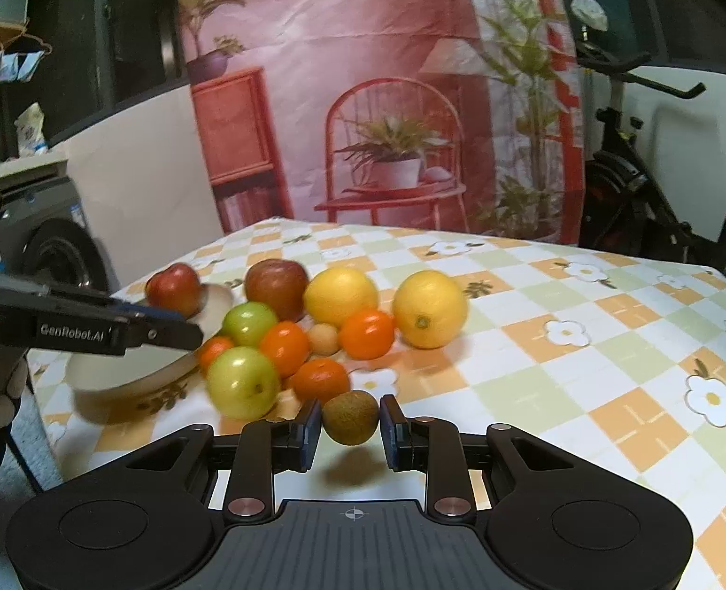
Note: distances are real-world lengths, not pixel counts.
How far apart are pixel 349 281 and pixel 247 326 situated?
0.286 ft

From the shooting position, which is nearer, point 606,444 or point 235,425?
point 606,444

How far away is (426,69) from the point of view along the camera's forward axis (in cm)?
85.6

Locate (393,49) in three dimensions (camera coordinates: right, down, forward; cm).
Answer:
(9.2, -70.4, 81.7)

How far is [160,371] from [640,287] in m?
0.47

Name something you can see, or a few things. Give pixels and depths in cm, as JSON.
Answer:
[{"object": "brown kiwi", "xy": [351, 417], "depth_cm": 13.3}]

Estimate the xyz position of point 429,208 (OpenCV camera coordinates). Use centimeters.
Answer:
(20.6, -26.8, 104.5)

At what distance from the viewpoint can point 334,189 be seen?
97.6 centimetres

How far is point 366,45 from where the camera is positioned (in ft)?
2.63

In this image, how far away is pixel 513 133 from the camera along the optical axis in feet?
3.21

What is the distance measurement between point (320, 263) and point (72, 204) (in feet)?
4.03

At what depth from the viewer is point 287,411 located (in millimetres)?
220

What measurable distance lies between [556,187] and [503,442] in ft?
4.14

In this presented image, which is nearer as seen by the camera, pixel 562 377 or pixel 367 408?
pixel 367 408

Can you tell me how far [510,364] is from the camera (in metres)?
0.23

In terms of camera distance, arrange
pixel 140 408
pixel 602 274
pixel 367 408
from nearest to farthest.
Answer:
pixel 367 408
pixel 140 408
pixel 602 274

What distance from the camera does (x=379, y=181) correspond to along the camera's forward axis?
986 mm

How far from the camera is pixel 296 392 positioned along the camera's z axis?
210 mm
